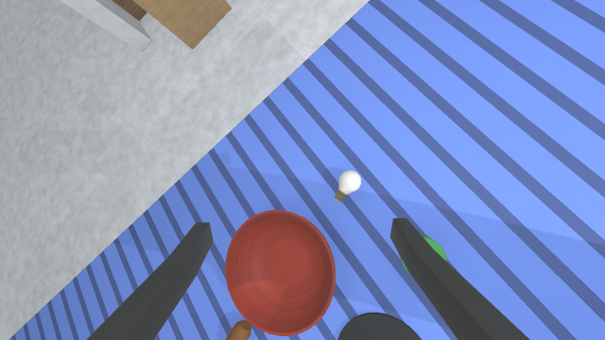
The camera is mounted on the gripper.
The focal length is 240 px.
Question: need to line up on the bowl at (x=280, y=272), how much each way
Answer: Left: 2.6 centimeters, then down: 16.3 centimeters

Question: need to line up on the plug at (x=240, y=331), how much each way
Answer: Left: 7.4 centimeters, then down: 21.9 centimeters

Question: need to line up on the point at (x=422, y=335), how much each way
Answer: Right: 12.7 centimeters, then down: 18.2 centimeters

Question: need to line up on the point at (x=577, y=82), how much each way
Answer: Right: 27.8 centimeters, then up: 6.2 centimeters

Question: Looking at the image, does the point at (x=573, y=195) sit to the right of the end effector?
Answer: Yes

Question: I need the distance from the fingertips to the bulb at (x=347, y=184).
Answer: 15.7 centimeters

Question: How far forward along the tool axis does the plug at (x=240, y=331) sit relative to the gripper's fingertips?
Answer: 8.8 centimeters

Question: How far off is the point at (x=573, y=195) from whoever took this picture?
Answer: 22.5 centimeters

